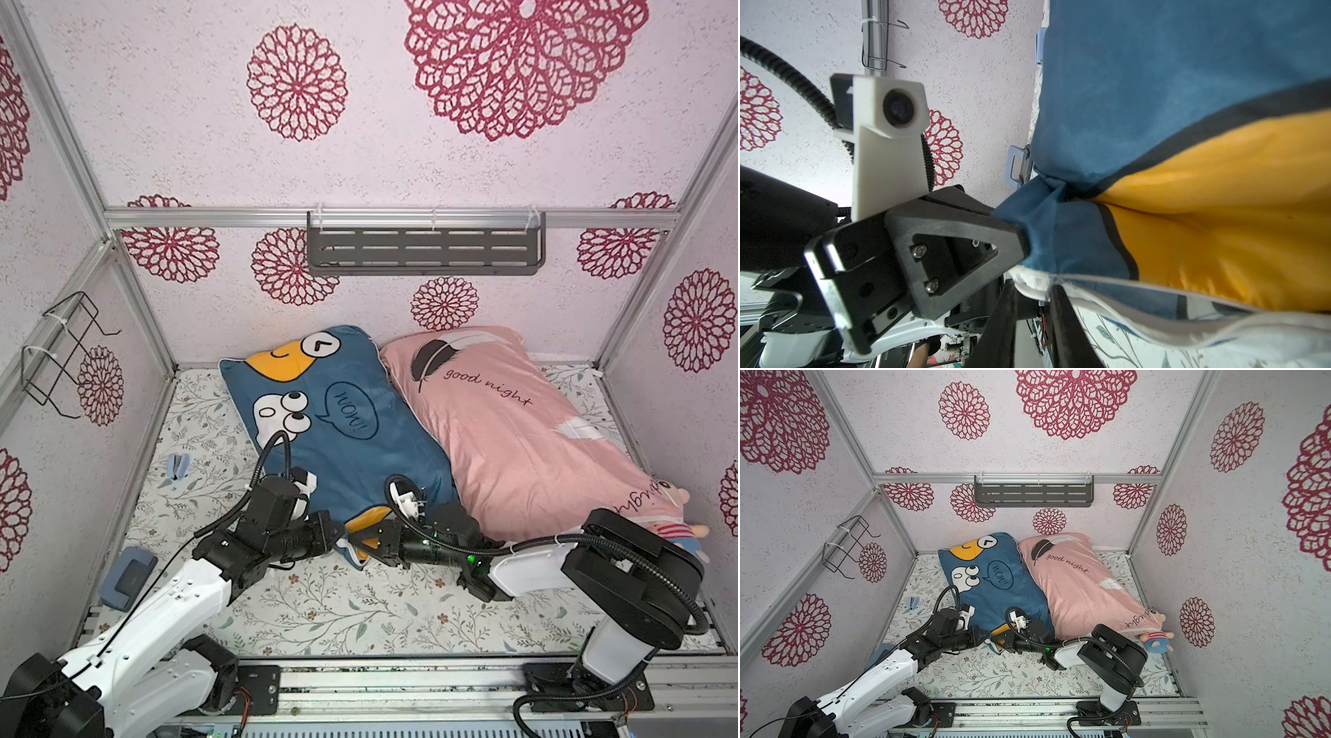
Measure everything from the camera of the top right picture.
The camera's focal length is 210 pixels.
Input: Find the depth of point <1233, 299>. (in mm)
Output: 88mm
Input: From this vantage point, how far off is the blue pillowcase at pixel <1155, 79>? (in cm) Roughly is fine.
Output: 6cm
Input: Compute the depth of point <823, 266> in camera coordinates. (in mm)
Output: 98mm
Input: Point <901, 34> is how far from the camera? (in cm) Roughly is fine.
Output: 47cm
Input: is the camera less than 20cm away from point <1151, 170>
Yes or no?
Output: yes
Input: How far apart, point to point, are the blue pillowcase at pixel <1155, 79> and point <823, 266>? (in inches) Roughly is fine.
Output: 6in
